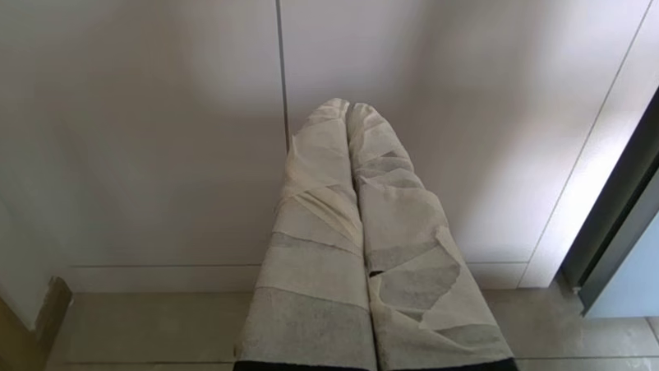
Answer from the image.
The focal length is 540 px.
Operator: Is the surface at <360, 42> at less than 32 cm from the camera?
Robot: No
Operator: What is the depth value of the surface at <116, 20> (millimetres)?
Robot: Around 636 mm
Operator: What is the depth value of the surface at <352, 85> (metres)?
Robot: Around 0.735 m
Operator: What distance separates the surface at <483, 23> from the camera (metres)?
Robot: Around 0.674 m
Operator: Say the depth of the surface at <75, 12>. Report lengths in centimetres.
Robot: Around 62.1 cm
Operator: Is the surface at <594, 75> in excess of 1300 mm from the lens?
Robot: No
